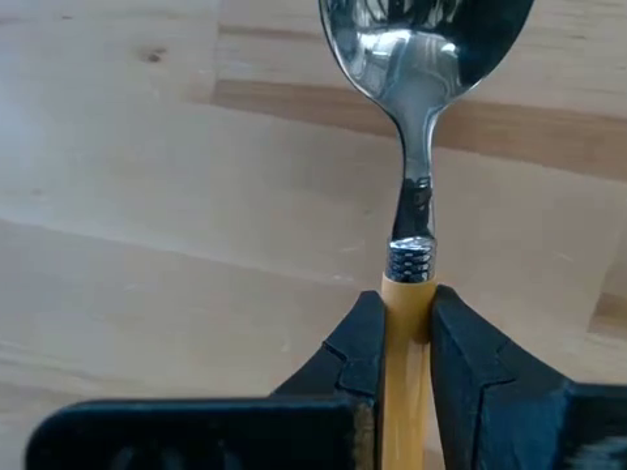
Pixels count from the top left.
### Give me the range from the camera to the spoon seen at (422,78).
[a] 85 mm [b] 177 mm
[a] 85 mm

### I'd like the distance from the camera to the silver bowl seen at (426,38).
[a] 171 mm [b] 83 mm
[b] 83 mm

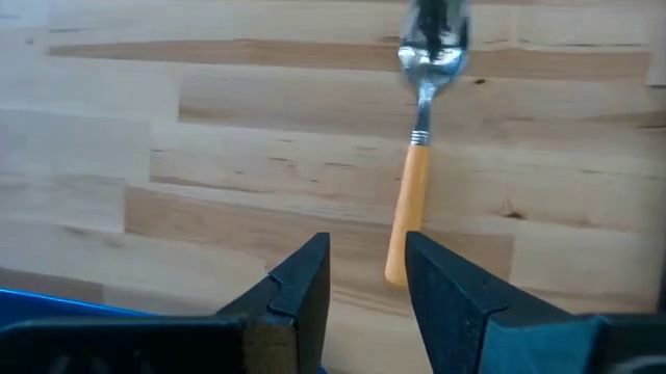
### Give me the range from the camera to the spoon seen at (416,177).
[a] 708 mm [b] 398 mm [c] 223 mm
[c] 223 mm

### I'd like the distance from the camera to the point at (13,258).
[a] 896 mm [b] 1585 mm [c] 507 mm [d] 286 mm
[d] 286 mm

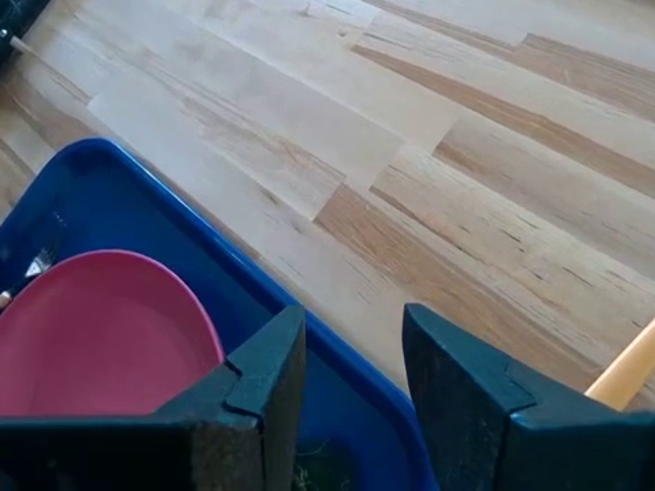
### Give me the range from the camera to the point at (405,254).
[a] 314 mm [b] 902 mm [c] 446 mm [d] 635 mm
[a] 314 mm

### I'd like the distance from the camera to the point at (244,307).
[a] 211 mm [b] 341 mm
[b] 341 mm

